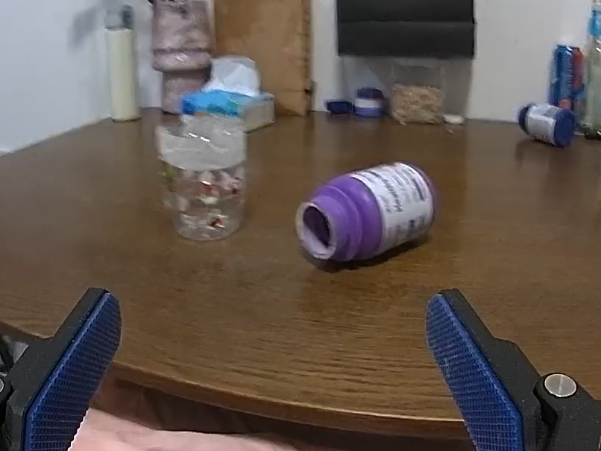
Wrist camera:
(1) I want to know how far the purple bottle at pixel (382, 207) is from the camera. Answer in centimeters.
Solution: Seen from the camera, the purple bottle at pixel (382, 207) lies at a depth of 30.4 centimeters.
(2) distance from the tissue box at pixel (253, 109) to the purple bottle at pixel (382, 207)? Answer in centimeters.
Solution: The direct distance between the tissue box at pixel (253, 109) and the purple bottle at pixel (382, 207) works out to 48.5 centimeters.
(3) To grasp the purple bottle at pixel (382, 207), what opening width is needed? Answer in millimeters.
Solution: The width across the purple bottle at pixel (382, 207) works out to 60 millimeters.
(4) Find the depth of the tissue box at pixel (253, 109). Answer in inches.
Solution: The z-distance from the camera to the tissue box at pixel (253, 109) is 30.0 inches.
